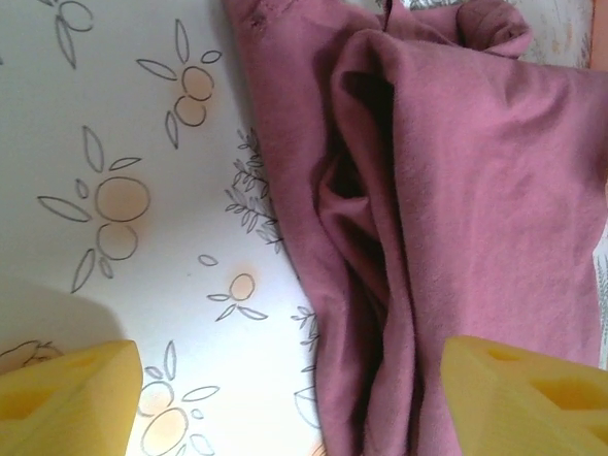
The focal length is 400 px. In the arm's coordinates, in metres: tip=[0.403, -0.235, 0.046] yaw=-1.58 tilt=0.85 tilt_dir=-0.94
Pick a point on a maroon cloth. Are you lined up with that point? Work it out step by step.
Maroon cloth: pixel (432, 176)
Going straight down, the gripper lands at: (224, 331)
Gap right in the image: about 0.039 m
Gap up in the image: about 0.043 m
Image right, in the arm's axes = (cos(yaw), sin(yaw)) = (cos(-1.58), sin(-1.58)) = (-0.009, -1.000)
Image up, in the arm's axes = (-sin(yaw), cos(yaw)) = (1.000, -0.009)
Move = gap right * image right + gap up * image up = 0.039 * (-0.009, -1.000) + 0.043 * (1.000, -0.009) = (0.043, -0.039) m
New position = tip + move = (0.403, -0.235) + (0.043, -0.039) = (0.446, -0.274) m
Distance to move = sqrt(0.043^2 + (-0.039)^2) = 0.058 m
Lined up (within 0.02 m)? 0.058 >= 0.02, so no
